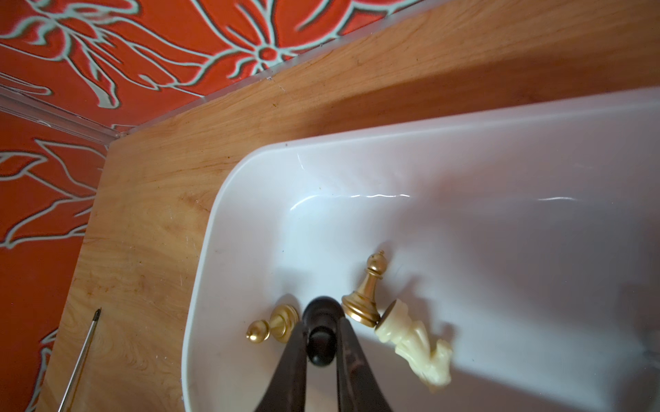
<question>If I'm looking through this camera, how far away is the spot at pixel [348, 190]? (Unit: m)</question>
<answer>approx. 0.17 meters</answer>
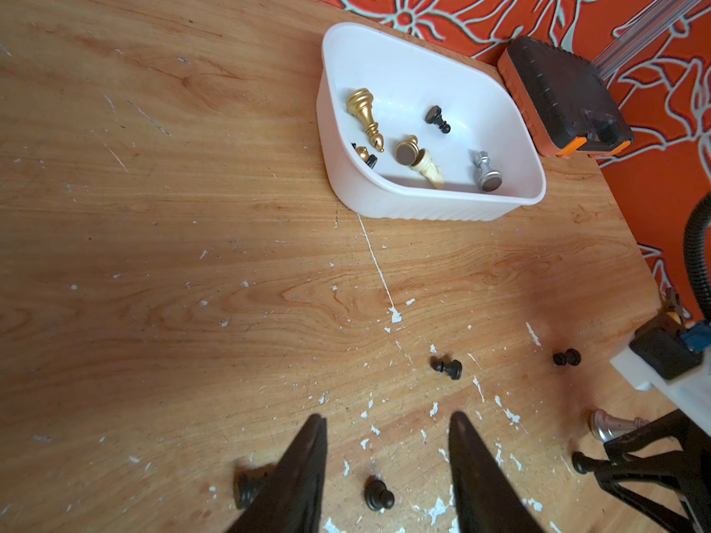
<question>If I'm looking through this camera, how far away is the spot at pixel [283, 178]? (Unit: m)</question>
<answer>approx. 0.26 meters</answer>
